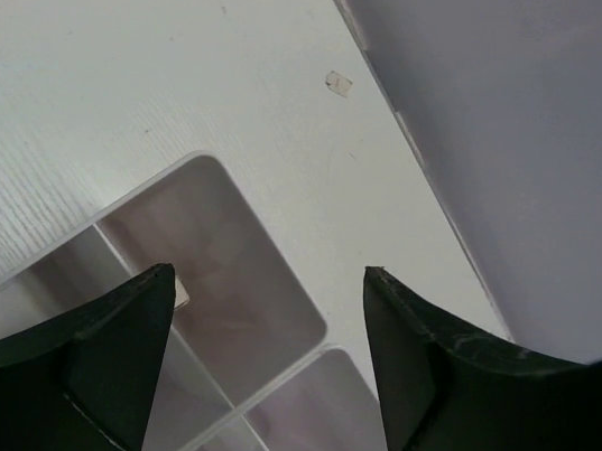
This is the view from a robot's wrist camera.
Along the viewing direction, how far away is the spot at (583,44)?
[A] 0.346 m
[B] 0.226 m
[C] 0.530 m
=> [A]
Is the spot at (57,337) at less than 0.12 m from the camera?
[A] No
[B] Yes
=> [B]
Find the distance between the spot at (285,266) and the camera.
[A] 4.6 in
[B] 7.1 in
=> [B]
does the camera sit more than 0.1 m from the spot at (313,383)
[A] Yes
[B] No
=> [A]
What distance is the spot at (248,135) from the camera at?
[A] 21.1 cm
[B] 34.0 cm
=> [B]
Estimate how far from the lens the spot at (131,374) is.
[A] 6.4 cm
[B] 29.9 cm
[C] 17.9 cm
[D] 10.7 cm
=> [D]
